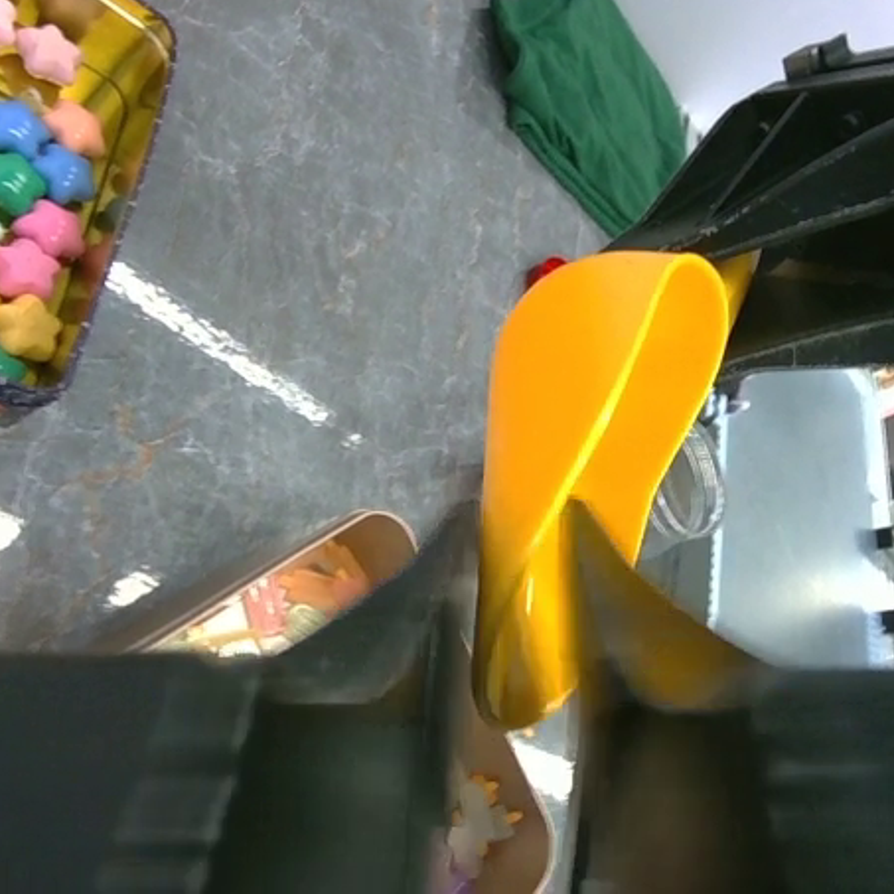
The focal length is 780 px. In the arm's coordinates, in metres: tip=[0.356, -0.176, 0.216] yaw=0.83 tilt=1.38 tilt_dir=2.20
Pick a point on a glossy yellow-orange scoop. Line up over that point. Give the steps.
Glossy yellow-orange scoop: pixel (608, 350)
Spot straight below the gripper: (118, 633)
Gap right in the image ≈ 0.000 m
Gap up in the image ≈ 0.028 m
Image right, in the arm's axes = (cos(yaw), sin(yaw)) = (cos(0.83), sin(0.83)) = (0.675, 0.738)
Image up, in the arm's axes = (-sin(yaw), cos(yaw)) = (-0.738, 0.675)
Move = gap right × image right + gap up × image up = 0.000 × (0.675, 0.738) + 0.028 × (-0.738, 0.675) = (-0.021, 0.019) m
Goal = tip + move = (0.356, -0.176) + (-0.021, 0.019) = (0.335, -0.157) m
Length of the move = √((-0.021)² + 0.019²) = 0.028 m
Lined up before the move (within 0.02 m)? 0.028 ≥ 0.02, so no
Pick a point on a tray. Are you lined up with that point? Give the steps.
Tray: pixel (123, 36)
Spot straight below the gripper: (118, 633)
Gap right in the image ≈ -0.059 m
Gap up in the image ≈ 0.227 m
Image right, in the arm's axes = (cos(yaw), sin(yaw)) = (cos(0.83), sin(0.83)) = (0.675, 0.738)
Image up, in the arm's axes = (-sin(yaw), cos(yaw)) = (-0.738, 0.675)
Move = gap right × image right + gap up × image up = -0.059 × (0.675, 0.738) + 0.227 × (-0.738, 0.675) = (-0.207, 0.110) m
Goal = tip + move = (0.356, -0.176) + (-0.207, 0.110) = (0.149, -0.066) m
Length of the move = √((-0.207)² + 0.110²) = 0.234 m
Lined up (within 0.02 m)? 0.234 ≥ 0.02, so no
